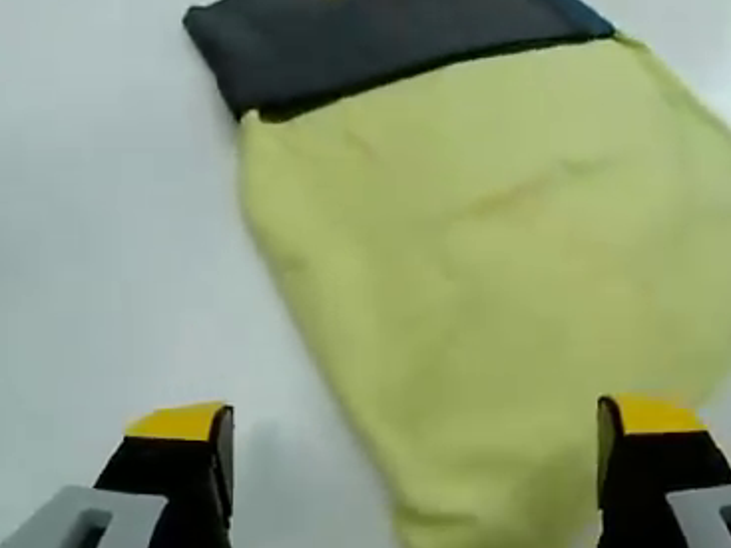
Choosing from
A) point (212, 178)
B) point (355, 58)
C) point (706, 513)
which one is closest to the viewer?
point (706, 513)

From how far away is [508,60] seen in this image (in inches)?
9.81

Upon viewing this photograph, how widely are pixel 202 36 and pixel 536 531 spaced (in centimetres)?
33.2

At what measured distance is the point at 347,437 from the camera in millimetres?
147

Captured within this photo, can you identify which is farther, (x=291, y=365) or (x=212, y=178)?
(x=212, y=178)

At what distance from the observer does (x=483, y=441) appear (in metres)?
0.144

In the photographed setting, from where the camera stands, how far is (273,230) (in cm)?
18.2

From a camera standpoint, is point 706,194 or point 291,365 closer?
point 291,365

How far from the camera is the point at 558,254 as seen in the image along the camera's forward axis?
0.180m

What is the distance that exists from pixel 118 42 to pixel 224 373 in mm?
280

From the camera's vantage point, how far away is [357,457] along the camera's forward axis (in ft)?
0.471

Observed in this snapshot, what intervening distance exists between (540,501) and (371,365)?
3.31 inches

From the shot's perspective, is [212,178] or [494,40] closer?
[212,178]

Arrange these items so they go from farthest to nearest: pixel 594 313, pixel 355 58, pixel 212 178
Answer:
pixel 355 58, pixel 212 178, pixel 594 313

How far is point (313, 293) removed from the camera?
169 mm

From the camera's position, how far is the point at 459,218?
0.187 m

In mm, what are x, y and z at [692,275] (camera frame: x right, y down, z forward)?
(171, 7, 176)

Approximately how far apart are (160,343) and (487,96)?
0.219 m

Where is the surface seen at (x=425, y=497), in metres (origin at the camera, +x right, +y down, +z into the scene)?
(0.019, 0.081, 0.136)

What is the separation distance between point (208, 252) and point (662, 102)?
32.3 cm

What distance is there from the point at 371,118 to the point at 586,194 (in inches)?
4.82

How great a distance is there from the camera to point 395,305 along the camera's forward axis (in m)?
0.168

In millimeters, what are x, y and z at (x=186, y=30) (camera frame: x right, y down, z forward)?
(-144, -177, 263)
